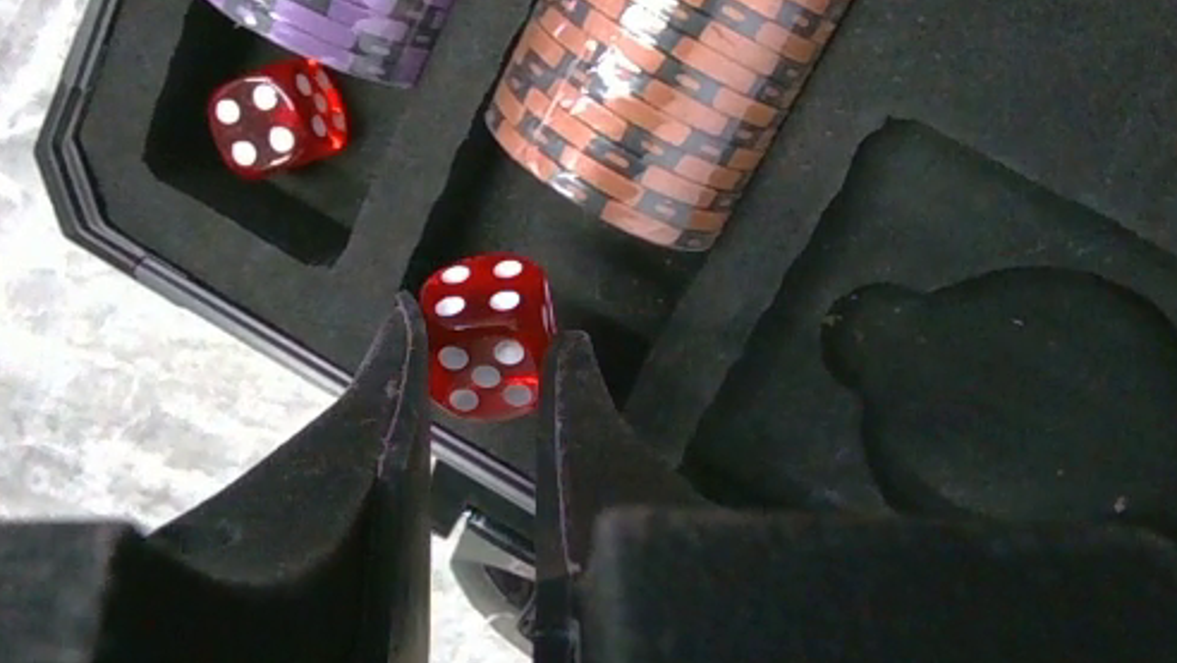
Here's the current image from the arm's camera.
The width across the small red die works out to 2.3 cm.
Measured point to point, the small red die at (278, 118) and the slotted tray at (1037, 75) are 11.6 cm apart.
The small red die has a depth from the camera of 17.4 cm.
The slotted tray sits 14.1 cm from the camera.
